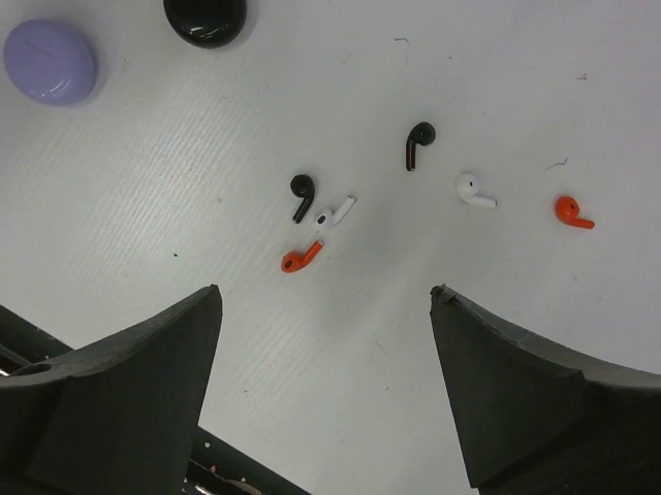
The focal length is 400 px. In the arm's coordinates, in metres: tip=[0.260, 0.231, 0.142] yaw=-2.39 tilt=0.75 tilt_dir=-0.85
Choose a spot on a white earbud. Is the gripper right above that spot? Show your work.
White earbud: at (467, 188)
Where the gripper would land: (321, 247)
Gap right in the image: about 0.099 m
Gap up in the image: about 0.040 m
Image right, in the arm's axes = (cos(yaw), sin(yaw)) = (cos(-2.39), sin(-2.39)) = (-0.731, -0.683)
Image up, in the arm's axes = (-sin(yaw), cos(yaw)) = (0.683, -0.731)
Move = gap right * image right + gap up * image up = 0.099 * (-0.731, -0.683) + 0.040 * (0.683, -0.731) = (-0.045, -0.097) m
Goal = tip + move = (0.260, 0.231) + (-0.045, -0.097) = (0.215, 0.134) m
Length of the move = sqrt((-0.045)^2 + (-0.097)^2) = 0.107 m
Lined up (within 0.02 m)? 0.107 >= 0.02, so no
